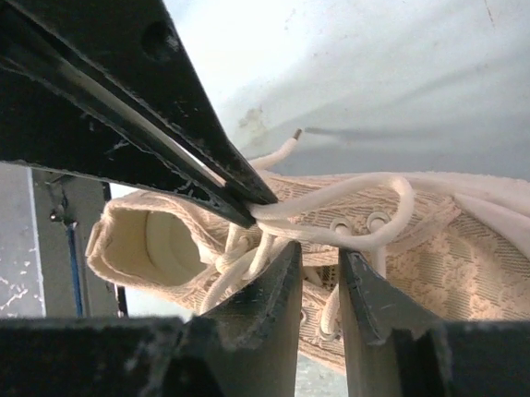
With y measured upward from the image's bottom edge, is the y of the thin dark scratch located at x=493, y=23 greater than the y of the shoe located at x=499, y=248? Answer: Yes.
Which direction, right or left, do you sweep the thin dark scratch located at x=493, y=23 to get it closer to the gripper, as the camera sees it? Answer: Left.
To make the centring error on the thin dark scratch located at x=493, y=23 worse, should the camera be rotated right or left? Answer: Left.
